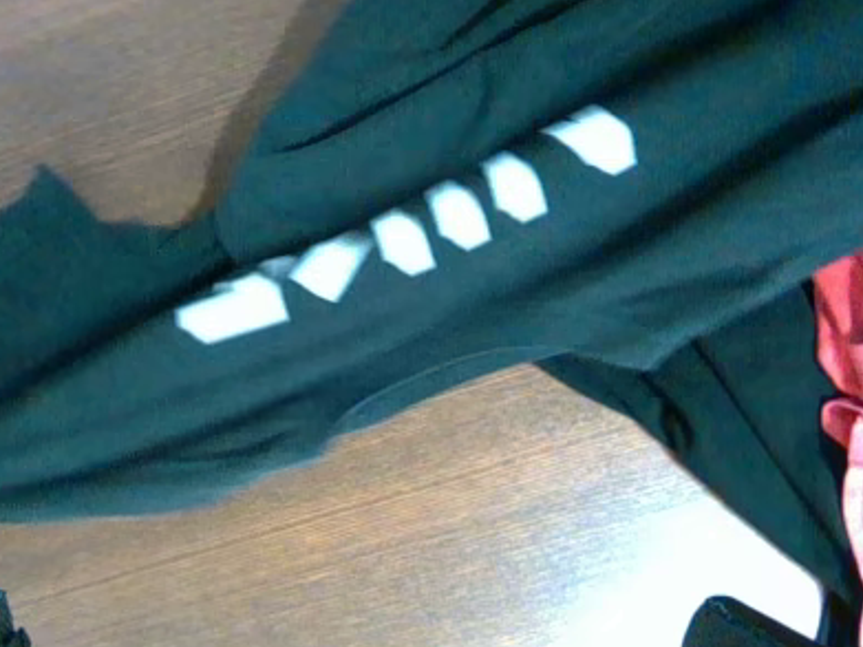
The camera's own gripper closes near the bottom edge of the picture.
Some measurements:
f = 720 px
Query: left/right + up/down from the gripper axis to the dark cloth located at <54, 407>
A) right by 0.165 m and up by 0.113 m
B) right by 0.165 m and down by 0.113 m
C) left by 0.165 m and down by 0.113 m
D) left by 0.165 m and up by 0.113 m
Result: C)
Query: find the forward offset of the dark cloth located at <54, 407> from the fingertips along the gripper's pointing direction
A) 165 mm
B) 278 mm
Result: B)
